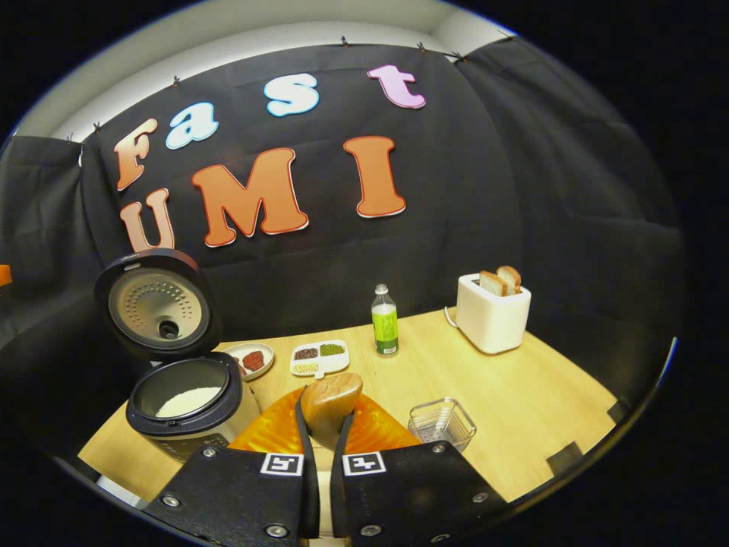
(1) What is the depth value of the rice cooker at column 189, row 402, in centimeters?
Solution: Depth: 31.7 centimeters.
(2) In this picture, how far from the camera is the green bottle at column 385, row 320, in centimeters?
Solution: Looks like 57.1 centimeters.
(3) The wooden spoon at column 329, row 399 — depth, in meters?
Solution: Looks like 0.100 meters.
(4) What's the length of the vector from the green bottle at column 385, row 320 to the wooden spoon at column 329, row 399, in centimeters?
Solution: The distance is about 47.9 centimeters.
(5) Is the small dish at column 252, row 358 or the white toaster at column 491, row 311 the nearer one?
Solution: The white toaster is nearer the lens.
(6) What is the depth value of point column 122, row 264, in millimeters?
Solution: It's about 230 millimeters away.
